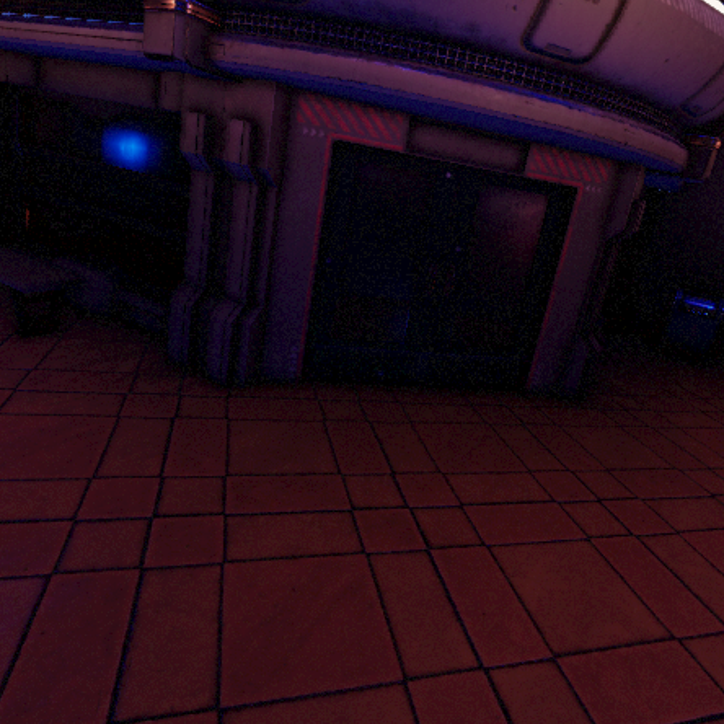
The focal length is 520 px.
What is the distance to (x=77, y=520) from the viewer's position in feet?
11.5

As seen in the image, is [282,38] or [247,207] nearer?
[282,38]

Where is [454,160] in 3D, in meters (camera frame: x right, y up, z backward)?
(0.97, 2.11, -5.19)

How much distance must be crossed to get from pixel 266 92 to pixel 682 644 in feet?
16.9

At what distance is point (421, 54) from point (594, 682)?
431 centimetres

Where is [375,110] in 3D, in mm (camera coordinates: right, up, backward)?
(142, 2446, -4840)

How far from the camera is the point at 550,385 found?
6.56m

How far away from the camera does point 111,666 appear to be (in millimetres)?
2666

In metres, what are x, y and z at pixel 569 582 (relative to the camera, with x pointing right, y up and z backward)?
(1.41, -1.46, -3.54)

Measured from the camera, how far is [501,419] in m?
5.73

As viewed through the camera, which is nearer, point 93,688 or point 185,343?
point 93,688

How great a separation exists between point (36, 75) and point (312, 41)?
15.7ft

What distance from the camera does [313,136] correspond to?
4.83 meters

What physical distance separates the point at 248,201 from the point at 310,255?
78cm

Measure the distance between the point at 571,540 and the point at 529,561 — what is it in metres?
0.50

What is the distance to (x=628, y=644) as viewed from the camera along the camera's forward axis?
3.13 meters

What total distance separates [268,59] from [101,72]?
3.24 m

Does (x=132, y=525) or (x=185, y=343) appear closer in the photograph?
(x=132, y=525)

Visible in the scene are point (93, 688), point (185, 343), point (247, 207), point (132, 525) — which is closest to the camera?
point (93, 688)

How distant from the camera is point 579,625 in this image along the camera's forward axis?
127 inches

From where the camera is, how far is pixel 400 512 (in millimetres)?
3993

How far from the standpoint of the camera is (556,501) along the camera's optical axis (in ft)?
14.5

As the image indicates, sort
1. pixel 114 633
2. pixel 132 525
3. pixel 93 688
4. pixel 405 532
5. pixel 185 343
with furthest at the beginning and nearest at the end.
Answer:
pixel 185 343, pixel 405 532, pixel 132 525, pixel 114 633, pixel 93 688
